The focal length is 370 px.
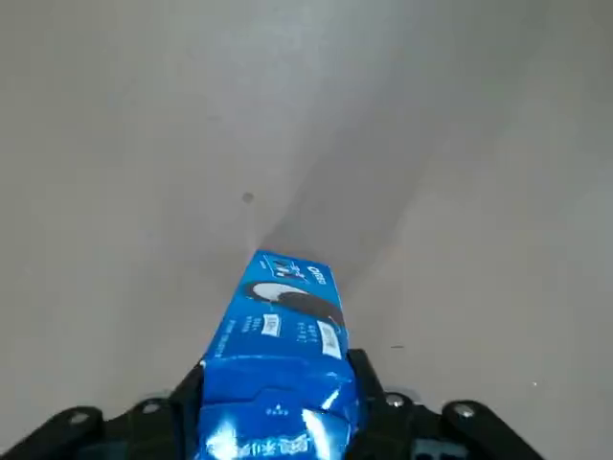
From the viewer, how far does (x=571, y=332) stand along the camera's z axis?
1.032 feet

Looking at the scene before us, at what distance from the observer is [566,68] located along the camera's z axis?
291 millimetres

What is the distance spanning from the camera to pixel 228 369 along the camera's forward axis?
120 mm

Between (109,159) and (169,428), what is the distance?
248mm

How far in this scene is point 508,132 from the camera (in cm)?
29.5

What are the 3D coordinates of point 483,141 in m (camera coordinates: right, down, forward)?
(0.140, -0.072, 0.295)

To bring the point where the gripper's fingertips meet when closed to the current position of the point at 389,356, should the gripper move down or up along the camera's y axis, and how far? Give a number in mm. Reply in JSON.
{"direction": "down", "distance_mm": 51}

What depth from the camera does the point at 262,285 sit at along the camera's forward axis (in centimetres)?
19.3

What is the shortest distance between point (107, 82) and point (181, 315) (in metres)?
0.190

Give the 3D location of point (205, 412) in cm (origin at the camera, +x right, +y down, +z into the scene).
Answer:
(-3.2, 5.6, 11.5)

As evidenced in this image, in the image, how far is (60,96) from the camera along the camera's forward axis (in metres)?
0.281

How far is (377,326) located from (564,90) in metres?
0.241

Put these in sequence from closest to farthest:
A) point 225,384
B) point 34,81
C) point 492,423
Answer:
point 492,423 → point 225,384 → point 34,81

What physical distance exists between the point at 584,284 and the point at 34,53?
1.557ft

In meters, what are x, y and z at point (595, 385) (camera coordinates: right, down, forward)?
(0.250, 0.134, 0.320)

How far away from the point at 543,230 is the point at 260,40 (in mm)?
274

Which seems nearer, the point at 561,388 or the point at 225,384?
the point at 225,384

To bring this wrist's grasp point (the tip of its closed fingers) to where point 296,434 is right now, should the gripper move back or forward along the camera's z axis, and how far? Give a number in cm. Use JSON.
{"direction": "back", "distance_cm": 4.5}

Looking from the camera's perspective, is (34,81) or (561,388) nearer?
(34,81)

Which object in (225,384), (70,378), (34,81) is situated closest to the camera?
(225,384)

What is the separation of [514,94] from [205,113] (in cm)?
24.4

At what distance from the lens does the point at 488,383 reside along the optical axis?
0.317 m

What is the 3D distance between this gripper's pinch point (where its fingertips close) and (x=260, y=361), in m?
0.037

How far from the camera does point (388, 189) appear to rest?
0.974 feet

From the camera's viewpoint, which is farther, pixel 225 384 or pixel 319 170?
pixel 319 170

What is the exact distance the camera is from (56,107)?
11.10 inches

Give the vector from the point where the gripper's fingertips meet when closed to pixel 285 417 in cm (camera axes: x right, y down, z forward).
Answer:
(0.2, 0.2, -4.3)
